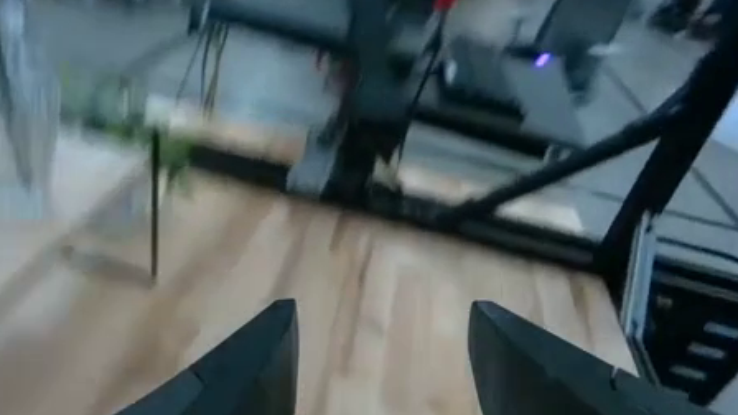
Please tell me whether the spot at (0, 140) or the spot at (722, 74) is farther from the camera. the spot at (722, 74)
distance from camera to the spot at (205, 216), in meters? 0.62 meters
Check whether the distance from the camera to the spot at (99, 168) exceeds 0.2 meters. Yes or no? yes
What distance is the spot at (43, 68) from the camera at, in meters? 0.33 meters
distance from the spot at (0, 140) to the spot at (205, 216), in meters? 0.30 meters
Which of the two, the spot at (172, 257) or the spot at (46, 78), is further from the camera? the spot at (172, 257)
